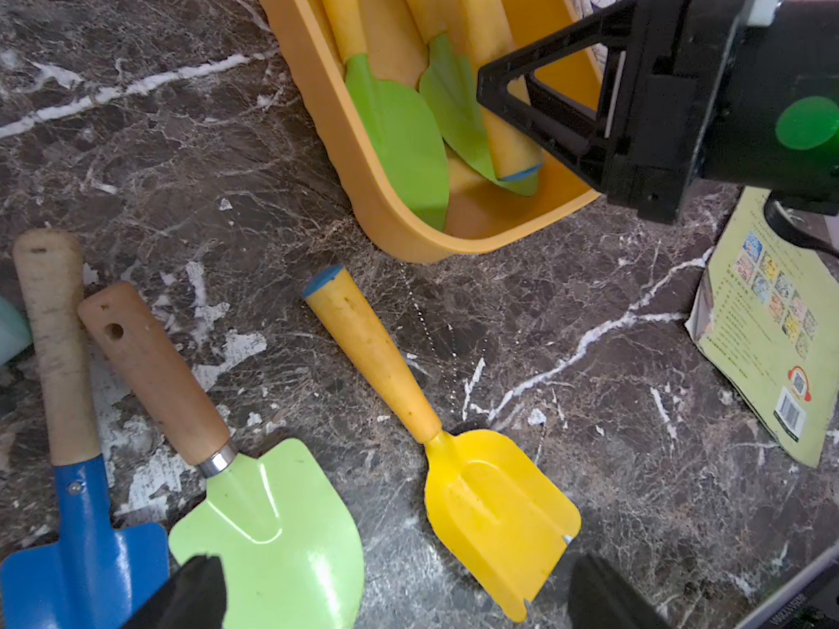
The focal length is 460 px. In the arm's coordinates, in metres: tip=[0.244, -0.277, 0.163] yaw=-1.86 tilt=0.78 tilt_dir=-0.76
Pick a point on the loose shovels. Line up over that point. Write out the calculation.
Loose shovels: pixel (492, 522)
Where the gripper would land: (272, 490)
Gap right in the picture: about 0.120 m
Gap up in the picture: about -0.020 m
Picture right, in the arm's axes = (cos(yaw), sin(yaw)) = (cos(-1.86), sin(-1.86)) = (-0.285, -0.958)
Picture up, in the arm's axes = (-sin(yaw), cos(yaw)) = (0.958, -0.285)
Move = gap right * picture right + gap up * picture up = 0.120 * (-0.285, -0.958) + (-0.020) * (0.958, -0.285) = (-0.053, -0.109) m
New position = tip + move = (0.244, -0.277) + (-0.053, -0.109) = (0.191, -0.386) m
Length of the move = sqrt((-0.053)^2 + (-0.109)^2) = 0.121 m
Lined up before the move (within 0.02 m)? 0.121 >= 0.02, so no
